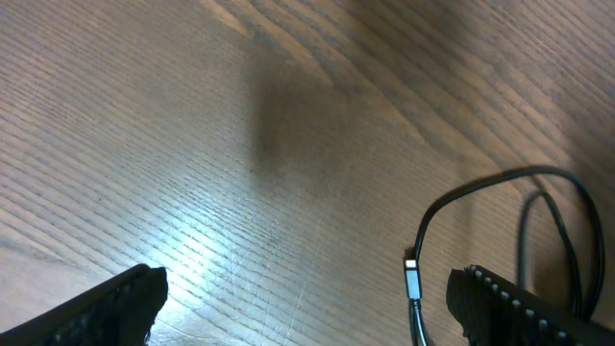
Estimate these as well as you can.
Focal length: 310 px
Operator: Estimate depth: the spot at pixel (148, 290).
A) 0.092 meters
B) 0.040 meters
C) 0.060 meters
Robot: A
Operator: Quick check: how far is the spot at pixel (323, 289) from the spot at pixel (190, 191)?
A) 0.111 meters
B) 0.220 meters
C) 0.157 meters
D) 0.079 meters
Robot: A
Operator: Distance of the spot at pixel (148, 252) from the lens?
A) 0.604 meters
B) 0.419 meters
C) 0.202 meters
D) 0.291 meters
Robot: C
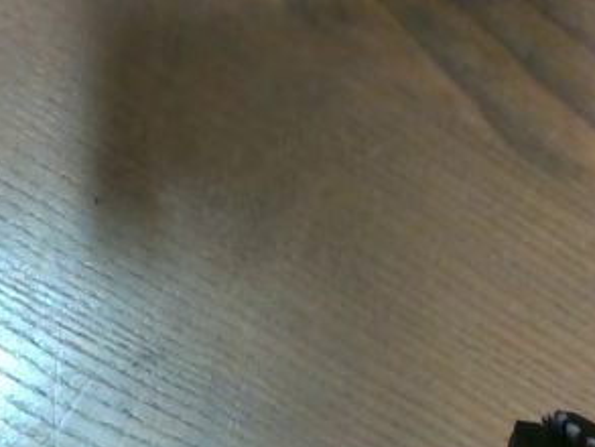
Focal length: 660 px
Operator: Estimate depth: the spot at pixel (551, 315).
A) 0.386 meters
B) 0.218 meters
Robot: B
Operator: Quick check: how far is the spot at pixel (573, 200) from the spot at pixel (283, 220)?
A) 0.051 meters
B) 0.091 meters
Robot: B
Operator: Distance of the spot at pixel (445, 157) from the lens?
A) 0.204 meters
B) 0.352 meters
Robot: A
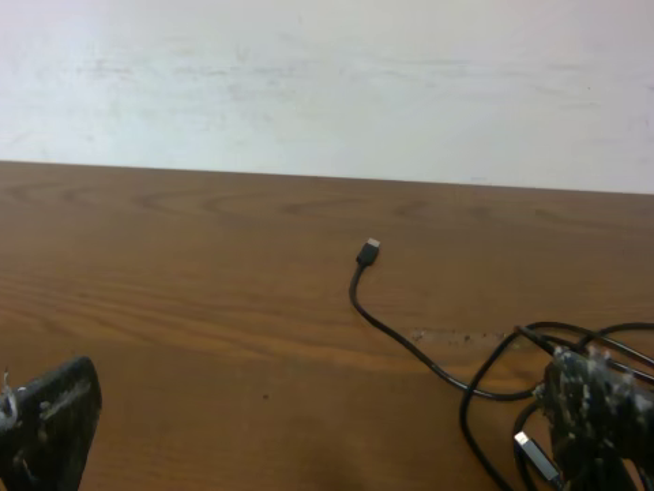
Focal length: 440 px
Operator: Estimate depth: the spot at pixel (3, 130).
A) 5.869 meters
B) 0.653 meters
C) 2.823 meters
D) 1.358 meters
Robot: B
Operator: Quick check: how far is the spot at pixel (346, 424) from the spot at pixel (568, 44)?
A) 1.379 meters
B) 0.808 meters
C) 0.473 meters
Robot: C
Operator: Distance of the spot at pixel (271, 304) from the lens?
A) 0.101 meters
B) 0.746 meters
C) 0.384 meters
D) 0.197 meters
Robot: C
